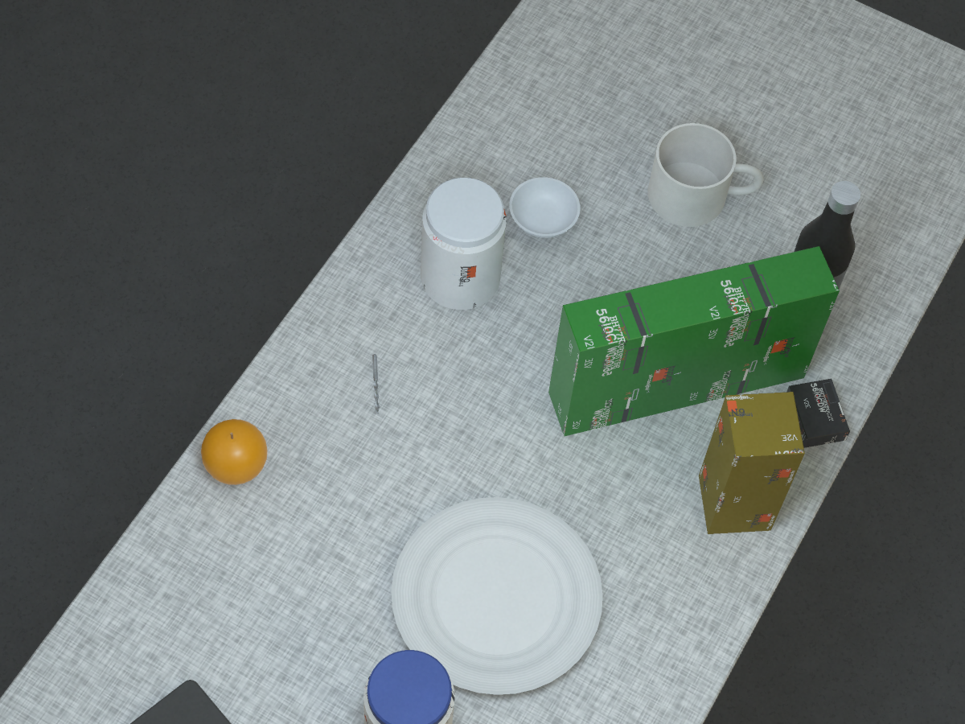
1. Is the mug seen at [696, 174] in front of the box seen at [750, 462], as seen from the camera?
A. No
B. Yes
A. No
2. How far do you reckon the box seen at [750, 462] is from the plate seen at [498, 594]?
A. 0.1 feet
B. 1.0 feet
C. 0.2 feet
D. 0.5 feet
B. 1.0 feet
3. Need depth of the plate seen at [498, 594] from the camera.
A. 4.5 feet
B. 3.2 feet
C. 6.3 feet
C. 6.3 feet
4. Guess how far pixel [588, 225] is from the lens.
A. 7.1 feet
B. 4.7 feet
A. 7.1 feet
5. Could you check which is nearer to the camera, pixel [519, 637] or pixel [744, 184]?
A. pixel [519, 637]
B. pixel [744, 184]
A. pixel [519, 637]
